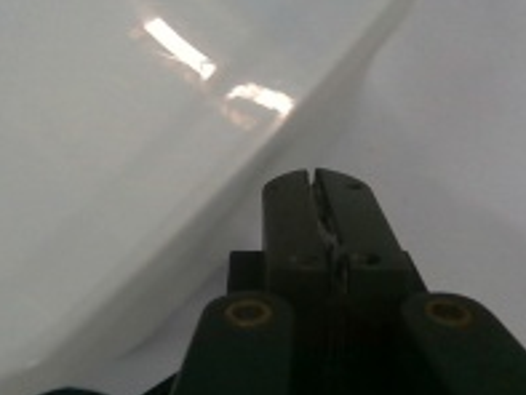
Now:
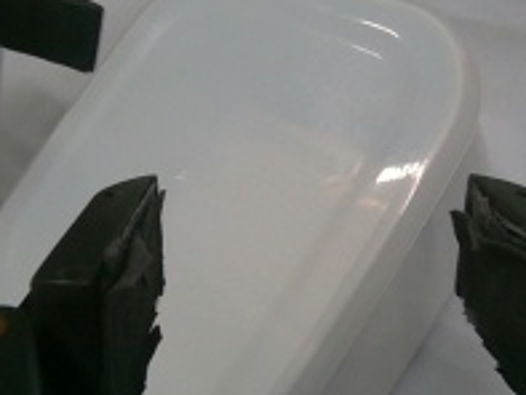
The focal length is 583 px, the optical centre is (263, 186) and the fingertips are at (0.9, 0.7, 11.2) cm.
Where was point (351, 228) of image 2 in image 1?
[206, 130]
